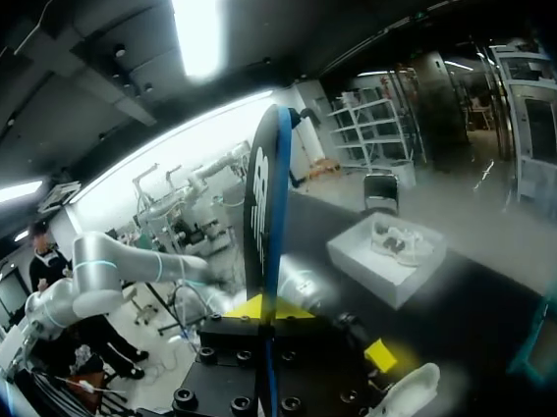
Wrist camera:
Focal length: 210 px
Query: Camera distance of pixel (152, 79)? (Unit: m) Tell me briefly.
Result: Roughly 2.65 meters.
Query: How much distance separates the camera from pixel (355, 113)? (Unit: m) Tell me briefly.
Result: Somewhere near 3.84 meters.
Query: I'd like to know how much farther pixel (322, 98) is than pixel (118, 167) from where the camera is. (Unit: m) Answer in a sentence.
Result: My estimate is 0.98 meters.
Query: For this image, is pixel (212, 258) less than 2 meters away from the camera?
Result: Nope
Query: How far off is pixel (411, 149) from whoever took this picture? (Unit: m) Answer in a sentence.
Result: Its depth is about 2.97 meters.
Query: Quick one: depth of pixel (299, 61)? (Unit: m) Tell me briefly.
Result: Roughly 4.23 meters.
